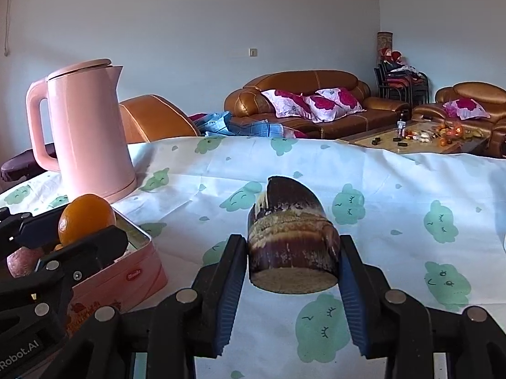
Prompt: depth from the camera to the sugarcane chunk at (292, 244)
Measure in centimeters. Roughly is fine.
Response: About 10cm.

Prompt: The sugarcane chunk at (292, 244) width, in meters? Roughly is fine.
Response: 0.04m

